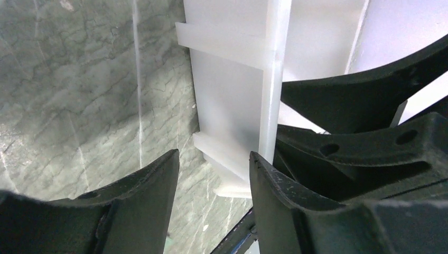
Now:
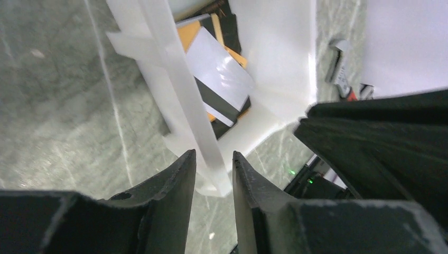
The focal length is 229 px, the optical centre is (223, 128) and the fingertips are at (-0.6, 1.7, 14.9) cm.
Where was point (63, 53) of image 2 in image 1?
[94, 9]
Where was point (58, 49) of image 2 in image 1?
[90, 4]
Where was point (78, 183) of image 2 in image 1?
[88, 165]
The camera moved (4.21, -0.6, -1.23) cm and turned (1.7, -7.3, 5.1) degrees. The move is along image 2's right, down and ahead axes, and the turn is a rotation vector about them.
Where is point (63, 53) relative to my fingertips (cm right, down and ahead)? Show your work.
In image 1: (94, 9)
Lens distortion: small
With the camera's turn undone = (94, 9) rotated by (-1.7, 7.3, -5.1) degrees = (123, 34)
Parallax in x = 123 - 63 = 60 px
Pixels from centre = 123 - 223 = -100 px
Depth = (focal length * move right - pixels from centre * move ahead) / parallax = (229 * 4.21 - (-100) * (-1.23)) / 60 = (964.09 - 123) / 60 = 841.09 / 60 = 14.0 cm
Right of the camera: about -10.0 cm
Down from the camera: about -4.7 cm
From the fingertips = (right, down, depth) - fingertips = (-10.0, -4.7, 14.0) - (-0.6, 1.7, 14.9) = (-9.4, -6.4, -0.9) cm
If I closed now, would that point be between the fingertips? no
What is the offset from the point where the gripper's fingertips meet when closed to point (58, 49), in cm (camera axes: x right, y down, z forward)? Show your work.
In image 1: (90, 4)
Lens distortion: small
With the camera's turn undone = (90, 4) rotated by (-1.7, 7.3, -5.1) degrees = (119, 30)
Parallax in x = 119 - 58 = 61 px
Pixels from centre = 119 - 223 = -104 px
Depth = (focal length * move right - pixels from centre * move ahead) / parallax = (229 * 4.21 - (-104) * (-1.23)) / 61 = (964.09 - 127.92) / 61 = 836.17 / 61 = 13.7 cm
Right of the camera = (x - centre x) * depth / focal length = (58 - 223) * 13.7 / 229 = -9.9 cm
Down from the camera = (y - centre y) * depth / focal length = (49 - 128) * 13.7 / 229 = -4.7 cm
From the fingertips = (right, down, depth) - fingertips = (-9.9, -4.7, 13.7) - (-0.6, 1.7, 14.9) = (-9.3, -6.4, -1.2) cm
If I closed now, would that point be between the fingertips? no
